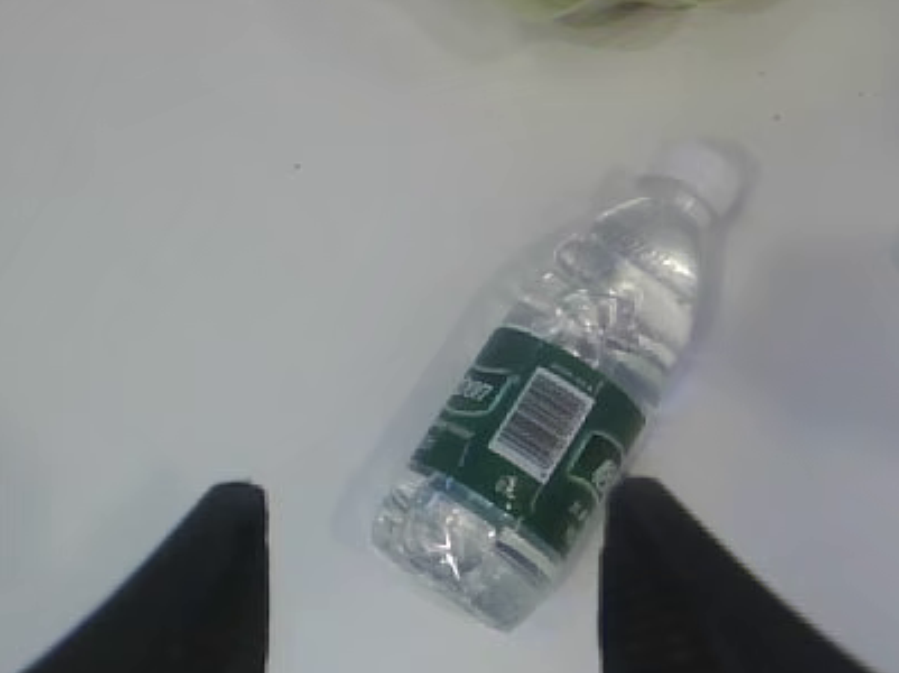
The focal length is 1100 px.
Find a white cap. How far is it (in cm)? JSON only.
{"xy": [702, 164], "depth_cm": 38.6}
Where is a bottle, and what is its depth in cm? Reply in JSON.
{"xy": [487, 512], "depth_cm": 33.7}
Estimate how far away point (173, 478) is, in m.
0.43
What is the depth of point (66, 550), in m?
0.42
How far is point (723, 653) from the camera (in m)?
0.08
